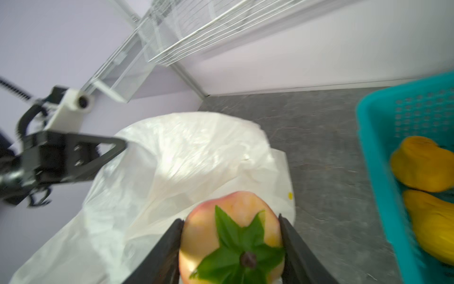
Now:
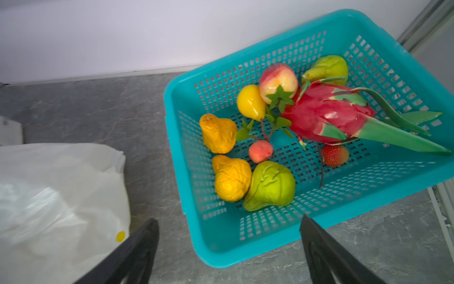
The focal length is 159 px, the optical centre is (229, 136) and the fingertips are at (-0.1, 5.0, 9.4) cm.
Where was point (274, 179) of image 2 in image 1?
out of view
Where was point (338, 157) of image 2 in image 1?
out of view
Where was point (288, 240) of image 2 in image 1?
out of view
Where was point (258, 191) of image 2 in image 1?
out of view
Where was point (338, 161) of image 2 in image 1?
out of view
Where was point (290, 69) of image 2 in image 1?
out of view
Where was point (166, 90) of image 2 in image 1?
[361, 102]
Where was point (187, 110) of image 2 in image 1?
[378, 127]
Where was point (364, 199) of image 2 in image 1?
out of view
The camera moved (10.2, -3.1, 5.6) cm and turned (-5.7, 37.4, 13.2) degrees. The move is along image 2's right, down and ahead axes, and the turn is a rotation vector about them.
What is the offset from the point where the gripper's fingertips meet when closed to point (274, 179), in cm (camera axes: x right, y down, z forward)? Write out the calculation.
Match in image 1: out of view, so can't triangulate
Depth ≈ 23.2 cm
Right of the camera ≈ 6.6 cm
Down from the camera ≈ 5.9 cm
From the fingertips = (right, down, depth) - fingertips = (6.6, 5.9, 23.2) - (-0.1, 5.0, 9.4) = (6.7, 0.9, 13.8) cm
Would closing now pinch that exact spot? no
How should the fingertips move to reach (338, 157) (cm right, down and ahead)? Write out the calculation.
Match in image 1: out of view, so can't triangulate
Depth ≈ 25.5 cm
Right of the camera ≈ 17.4 cm
Down from the camera ≈ 3.1 cm
From the fingertips = (right, down, depth) - fingertips = (17.4, 3.1, 25.5) - (-0.1, 5.0, 9.4) = (17.5, -1.9, 16.1) cm
Would closing now pinch that exact spot? no
